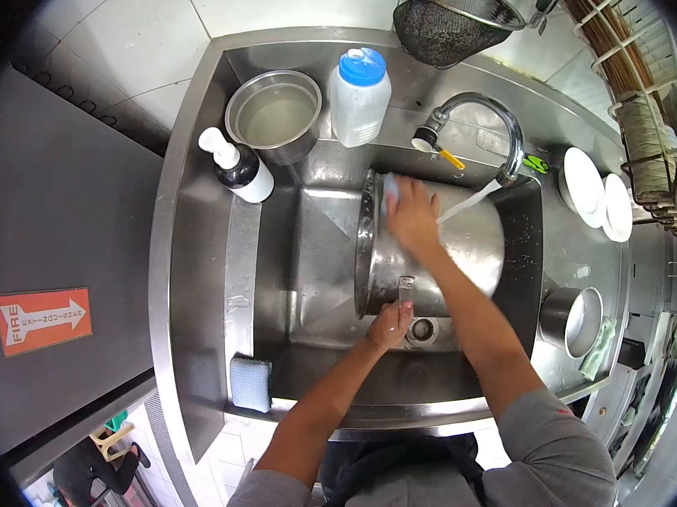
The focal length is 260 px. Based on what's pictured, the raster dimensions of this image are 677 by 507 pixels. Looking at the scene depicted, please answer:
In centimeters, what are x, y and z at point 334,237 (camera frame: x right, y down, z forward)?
(-1.3, -5.0, 82.9)

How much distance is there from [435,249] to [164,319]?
16.44 inches

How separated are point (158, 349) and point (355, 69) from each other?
0.444 meters

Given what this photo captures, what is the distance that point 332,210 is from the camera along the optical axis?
2.693 ft

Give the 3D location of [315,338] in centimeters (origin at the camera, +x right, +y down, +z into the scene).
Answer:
(-7.3, 27.0, 79.4)

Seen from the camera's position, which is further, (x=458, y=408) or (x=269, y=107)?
(x=458, y=408)

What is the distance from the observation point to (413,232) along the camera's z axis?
1.388ft

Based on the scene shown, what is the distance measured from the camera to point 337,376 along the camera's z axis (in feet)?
1.312

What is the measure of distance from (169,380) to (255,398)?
192mm

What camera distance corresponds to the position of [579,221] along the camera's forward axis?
17.75 inches

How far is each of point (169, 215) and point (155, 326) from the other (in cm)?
14.7

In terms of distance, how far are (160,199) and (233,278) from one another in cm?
21.5

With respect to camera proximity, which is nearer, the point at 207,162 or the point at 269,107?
the point at 207,162

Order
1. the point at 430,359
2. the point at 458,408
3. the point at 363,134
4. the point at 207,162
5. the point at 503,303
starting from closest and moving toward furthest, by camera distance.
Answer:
the point at 207,162, the point at 363,134, the point at 503,303, the point at 430,359, the point at 458,408

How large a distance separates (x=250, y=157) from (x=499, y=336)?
430mm

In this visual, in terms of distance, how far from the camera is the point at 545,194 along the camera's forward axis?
1.487ft

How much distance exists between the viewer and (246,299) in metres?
0.452

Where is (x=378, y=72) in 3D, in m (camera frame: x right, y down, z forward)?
(0.049, -0.233, 0.270)

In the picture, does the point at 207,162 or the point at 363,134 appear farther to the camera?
the point at 363,134

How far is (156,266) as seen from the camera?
27.4 centimetres

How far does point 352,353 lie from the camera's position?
45.5 centimetres

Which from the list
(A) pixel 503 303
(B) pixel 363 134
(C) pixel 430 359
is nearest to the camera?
(B) pixel 363 134

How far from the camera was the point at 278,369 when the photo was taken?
2.420 ft
